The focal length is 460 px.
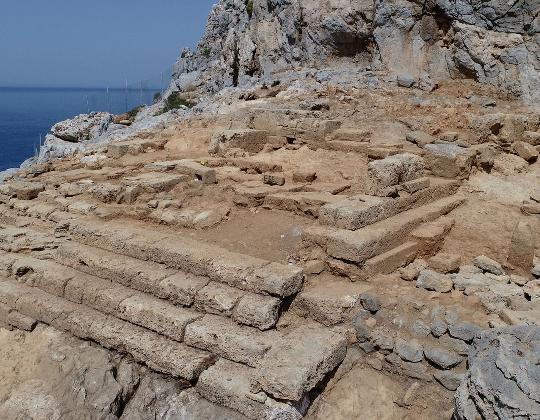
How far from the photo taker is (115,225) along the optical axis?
21.9ft

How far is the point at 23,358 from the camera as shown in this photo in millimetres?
5335

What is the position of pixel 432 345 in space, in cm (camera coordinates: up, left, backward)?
(-123, -147, -415)

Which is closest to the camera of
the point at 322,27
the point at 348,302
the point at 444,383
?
the point at 444,383

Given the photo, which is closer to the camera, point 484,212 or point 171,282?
point 171,282

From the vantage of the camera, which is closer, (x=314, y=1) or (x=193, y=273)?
(x=193, y=273)

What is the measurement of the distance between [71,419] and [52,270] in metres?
2.41

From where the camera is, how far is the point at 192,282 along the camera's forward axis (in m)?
5.25

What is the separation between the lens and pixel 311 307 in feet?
15.9

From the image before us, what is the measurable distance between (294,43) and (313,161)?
42.3ft

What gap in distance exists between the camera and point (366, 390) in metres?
4.13

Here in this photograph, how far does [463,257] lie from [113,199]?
550cm

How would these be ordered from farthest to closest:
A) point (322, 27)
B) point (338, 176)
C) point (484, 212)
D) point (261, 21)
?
point (261, 21) > point (322, 27) > point (338, 176) > point (484, 212)

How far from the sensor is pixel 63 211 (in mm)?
7646

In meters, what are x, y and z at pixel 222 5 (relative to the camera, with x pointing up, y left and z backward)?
(16.89, 3.94, -37.97)

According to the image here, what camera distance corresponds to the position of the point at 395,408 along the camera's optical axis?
3.99 m

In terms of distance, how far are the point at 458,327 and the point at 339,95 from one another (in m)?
10.3

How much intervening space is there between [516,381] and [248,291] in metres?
2.71

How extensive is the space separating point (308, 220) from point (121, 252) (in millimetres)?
2625

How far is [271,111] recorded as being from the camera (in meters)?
11.3

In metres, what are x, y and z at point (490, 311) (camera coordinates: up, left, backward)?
(-0.97, -2.12, -4.38)

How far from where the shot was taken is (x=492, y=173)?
8753 mm

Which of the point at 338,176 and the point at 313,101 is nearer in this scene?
the point at 338,176
